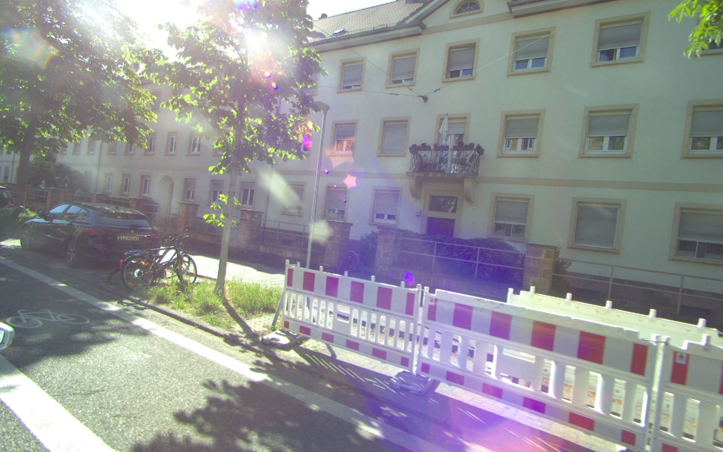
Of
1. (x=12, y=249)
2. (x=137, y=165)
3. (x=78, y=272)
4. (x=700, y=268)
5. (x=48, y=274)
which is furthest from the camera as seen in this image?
(x=137, y=165)

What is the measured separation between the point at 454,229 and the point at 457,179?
2000mm

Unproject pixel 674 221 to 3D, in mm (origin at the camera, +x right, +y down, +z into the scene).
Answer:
(9482, -429, 11315)

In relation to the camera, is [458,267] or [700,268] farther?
[700,268]

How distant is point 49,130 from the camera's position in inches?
543

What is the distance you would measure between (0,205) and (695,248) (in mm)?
23918

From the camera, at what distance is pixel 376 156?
16.9m

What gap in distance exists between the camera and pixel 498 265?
329 inches

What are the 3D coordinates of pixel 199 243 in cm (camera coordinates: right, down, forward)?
(-593, 24, 1348)

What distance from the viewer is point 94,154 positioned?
102 ft

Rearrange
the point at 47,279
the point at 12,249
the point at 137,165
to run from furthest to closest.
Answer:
1. the point at 137,165
2. the point at 12,249
3. the point at 47,279

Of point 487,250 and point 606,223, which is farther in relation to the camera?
point 606,223

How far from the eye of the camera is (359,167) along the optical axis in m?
17.4

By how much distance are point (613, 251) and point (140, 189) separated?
95.0 feet

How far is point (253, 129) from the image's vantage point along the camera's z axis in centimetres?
768

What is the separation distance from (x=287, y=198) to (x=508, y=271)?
13.2 meters

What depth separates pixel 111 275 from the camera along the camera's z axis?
277 inches

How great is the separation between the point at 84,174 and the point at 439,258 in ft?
114

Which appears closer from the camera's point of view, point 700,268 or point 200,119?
point 200,119

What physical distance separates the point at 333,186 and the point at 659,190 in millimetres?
12503

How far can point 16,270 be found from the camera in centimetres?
734

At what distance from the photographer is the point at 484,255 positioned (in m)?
8.79

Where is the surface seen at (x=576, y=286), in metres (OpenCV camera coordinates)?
(7.19, 1.63, 12.52)
